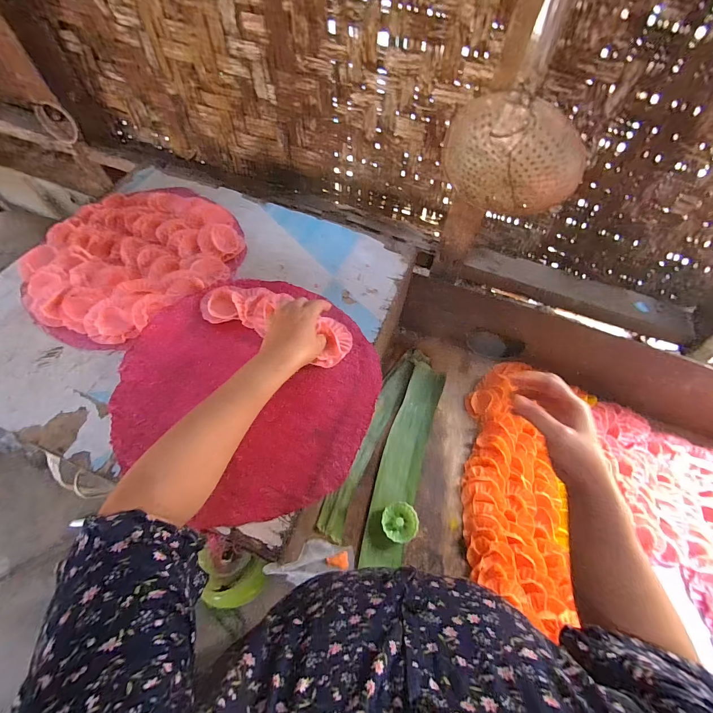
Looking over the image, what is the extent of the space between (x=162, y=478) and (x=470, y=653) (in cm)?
27.9

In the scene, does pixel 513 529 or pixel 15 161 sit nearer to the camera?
pixel 513 529

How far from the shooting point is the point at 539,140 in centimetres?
39.0

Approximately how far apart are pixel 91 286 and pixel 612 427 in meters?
0.945

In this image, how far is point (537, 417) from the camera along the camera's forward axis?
1.168ft

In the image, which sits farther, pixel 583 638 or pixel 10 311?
pixel 10 311

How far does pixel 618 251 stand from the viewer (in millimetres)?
668

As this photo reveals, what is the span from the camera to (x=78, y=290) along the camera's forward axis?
19.01 inches

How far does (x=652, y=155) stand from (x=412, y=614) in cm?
74.0

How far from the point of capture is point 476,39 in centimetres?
49.3

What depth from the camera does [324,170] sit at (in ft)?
2.517

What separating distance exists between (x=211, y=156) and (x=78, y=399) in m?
0.691

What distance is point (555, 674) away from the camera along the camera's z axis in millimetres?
233

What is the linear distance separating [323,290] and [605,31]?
1.694 ft

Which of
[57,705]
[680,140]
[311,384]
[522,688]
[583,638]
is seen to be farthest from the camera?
[680,140]

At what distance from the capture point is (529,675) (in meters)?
0.230

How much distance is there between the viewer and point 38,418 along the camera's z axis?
15.87 inches

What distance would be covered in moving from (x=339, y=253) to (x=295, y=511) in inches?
16.19

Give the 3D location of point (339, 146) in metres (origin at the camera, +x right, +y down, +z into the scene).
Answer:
(-0.035, -0.446, 0.706)

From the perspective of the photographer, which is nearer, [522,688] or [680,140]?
[522,688]

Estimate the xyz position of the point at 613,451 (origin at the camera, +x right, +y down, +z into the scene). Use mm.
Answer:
(490, 181, 635)

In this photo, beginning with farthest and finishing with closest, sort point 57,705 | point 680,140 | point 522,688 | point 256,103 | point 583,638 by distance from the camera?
point 256,103, point 680,140, point 583,638, point 522,688, point 57,705

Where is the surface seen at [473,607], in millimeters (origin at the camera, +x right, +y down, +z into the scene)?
(104, 223, 296)
